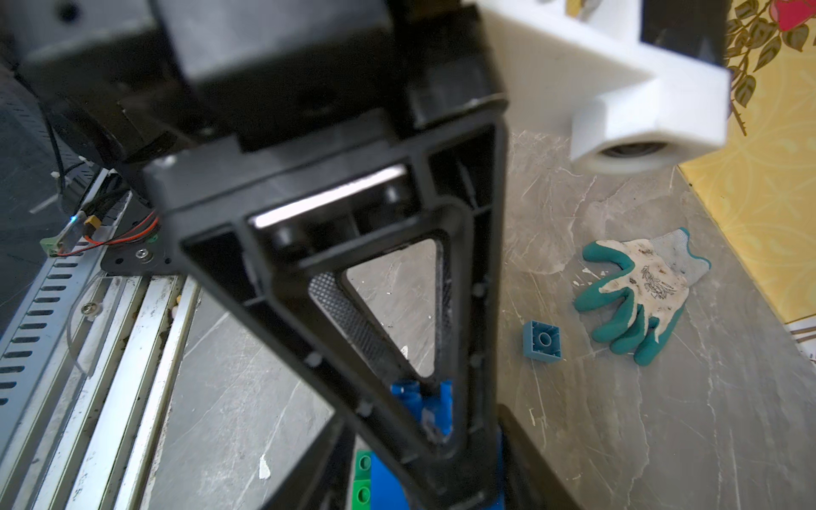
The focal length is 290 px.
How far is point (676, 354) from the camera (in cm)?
33.6
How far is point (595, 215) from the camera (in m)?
0.427
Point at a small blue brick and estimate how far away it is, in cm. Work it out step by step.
Location: (542, 335)
Opposite edges: (523, 341), (560, 341)
Span in pixels = 560 - 523 = 37 px
Physical span ≈ 3.9 cm
Depth = focal length × physical span / span in pixels = 290 × 3.9 / 37 = 30.6 cm
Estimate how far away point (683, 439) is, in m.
0.291
